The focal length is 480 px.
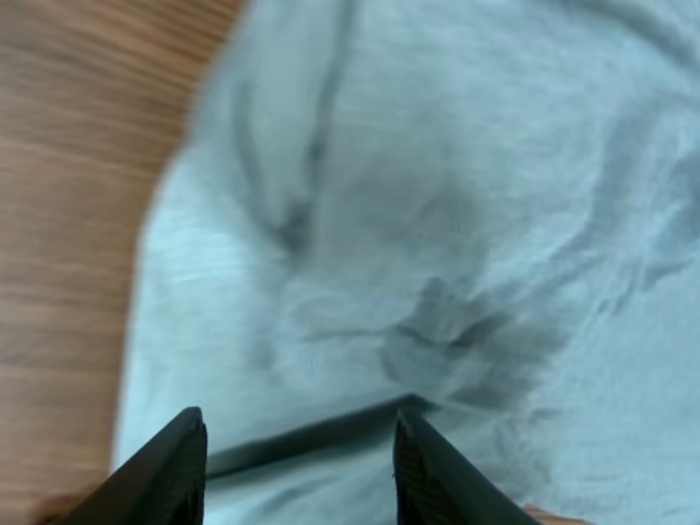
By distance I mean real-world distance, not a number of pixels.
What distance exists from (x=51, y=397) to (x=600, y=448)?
255mm

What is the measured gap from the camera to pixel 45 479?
14.5cm

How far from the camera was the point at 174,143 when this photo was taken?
12.8 cm

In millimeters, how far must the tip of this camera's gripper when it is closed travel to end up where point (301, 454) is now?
95

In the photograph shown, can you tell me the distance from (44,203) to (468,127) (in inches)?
5.18

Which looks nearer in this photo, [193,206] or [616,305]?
[193,206]

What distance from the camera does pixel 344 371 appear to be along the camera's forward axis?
0.577 ft

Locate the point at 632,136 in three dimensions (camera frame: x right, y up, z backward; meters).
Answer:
(0.106, 0.048, -0.190)

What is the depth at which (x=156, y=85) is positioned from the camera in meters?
0.121

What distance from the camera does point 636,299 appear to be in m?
0.224

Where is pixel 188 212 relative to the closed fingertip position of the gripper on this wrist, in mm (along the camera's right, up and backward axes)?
(-37, 49, -41)

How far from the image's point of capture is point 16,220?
11.8 cm

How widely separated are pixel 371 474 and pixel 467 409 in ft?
0.163

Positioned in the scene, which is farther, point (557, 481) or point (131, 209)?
point (557, 481)

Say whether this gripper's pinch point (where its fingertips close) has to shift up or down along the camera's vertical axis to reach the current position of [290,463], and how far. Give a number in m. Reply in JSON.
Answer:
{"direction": "down", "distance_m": 0.043}

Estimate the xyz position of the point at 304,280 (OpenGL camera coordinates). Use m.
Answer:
(-0.016, -0.006, -0.157)

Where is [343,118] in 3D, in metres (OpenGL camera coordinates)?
(-0.002, 0.044, -0.144)

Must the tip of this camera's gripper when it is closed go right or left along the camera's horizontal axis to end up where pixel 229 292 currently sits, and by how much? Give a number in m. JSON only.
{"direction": "left", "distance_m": 0.028}

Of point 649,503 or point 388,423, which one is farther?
point 649,503

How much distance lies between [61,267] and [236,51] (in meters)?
0.078

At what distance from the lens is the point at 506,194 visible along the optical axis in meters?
0.177

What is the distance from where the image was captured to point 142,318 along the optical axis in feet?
0.461

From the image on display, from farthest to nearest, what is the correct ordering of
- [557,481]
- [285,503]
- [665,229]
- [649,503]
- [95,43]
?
1. [649,503]
2. [557,481]
3. [665,229]
4. [285,503]
5. [95,43]

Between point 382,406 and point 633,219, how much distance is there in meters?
0.128

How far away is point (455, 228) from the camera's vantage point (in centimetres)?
17.3

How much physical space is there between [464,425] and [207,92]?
0.555 ft

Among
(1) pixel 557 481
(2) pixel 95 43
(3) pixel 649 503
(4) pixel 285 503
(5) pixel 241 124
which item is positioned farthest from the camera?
(3) pixel 649 503
